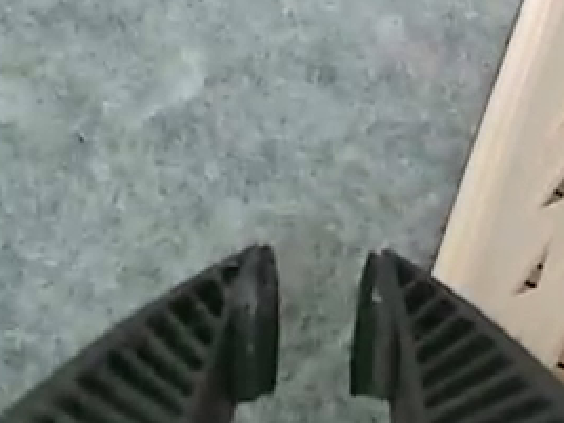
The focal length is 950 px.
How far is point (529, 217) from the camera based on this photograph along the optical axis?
15.4 centimetres

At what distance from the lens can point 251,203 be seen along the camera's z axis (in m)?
0.176

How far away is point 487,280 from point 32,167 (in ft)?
0.266

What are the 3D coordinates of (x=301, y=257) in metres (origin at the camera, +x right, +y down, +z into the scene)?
(0.004, 0.008, 0.176)

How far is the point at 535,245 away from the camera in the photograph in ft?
0.485

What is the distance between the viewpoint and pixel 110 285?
0.166m

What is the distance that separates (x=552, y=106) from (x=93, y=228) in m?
0.086

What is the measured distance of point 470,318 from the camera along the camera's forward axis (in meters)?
0.117

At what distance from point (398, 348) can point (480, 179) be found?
78 millimetres

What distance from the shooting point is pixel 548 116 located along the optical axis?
0.574ft

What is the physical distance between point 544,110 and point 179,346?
3.76 inches

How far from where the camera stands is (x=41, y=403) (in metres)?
0.098

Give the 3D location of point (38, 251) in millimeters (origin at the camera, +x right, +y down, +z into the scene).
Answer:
(-40, 6, 164)

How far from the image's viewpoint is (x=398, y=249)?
0.181 metres

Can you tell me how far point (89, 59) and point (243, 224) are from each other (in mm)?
41

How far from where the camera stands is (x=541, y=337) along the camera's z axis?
0.132m

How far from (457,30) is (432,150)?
28 mm

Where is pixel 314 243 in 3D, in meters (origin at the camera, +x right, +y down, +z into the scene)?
(0.006, 0.006, 0.177)
